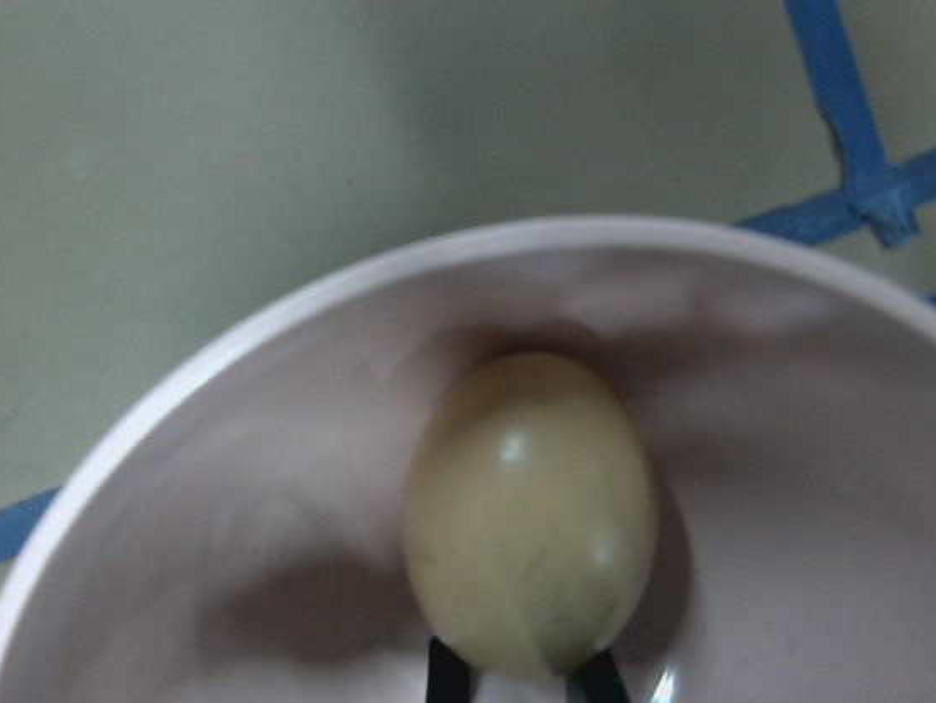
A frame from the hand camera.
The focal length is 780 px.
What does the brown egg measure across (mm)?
Looks like 47 millimeters.

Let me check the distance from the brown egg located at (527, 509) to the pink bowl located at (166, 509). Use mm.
My estimate is 71 millimeters.

